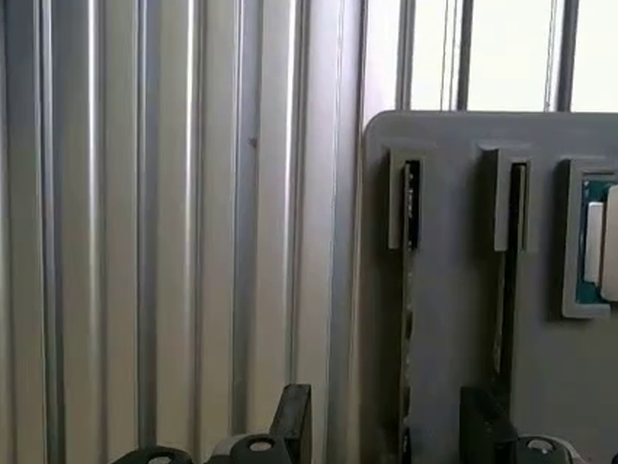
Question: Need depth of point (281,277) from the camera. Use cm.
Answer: approx. 23.4 centimetres

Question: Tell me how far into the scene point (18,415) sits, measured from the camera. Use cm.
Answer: approx. 25.1 centimetres

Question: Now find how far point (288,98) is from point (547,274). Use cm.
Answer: approx. 12.1 centimetres

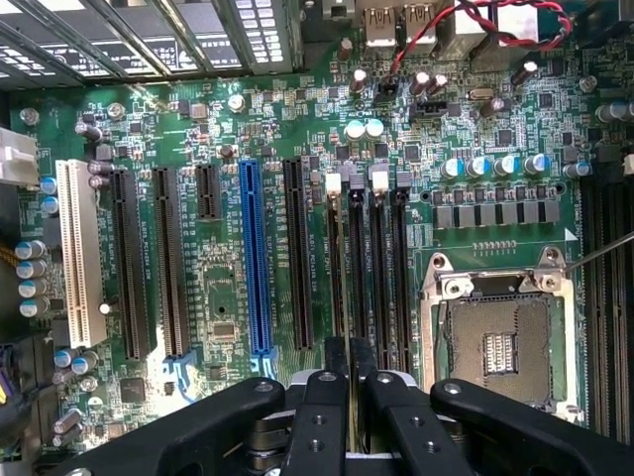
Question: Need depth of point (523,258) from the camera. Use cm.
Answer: approx. 19.1 centimetres

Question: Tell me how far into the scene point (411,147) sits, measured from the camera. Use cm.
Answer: approx. 18.8 centimetres

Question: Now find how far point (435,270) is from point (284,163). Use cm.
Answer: approx. 8.9 centimetres

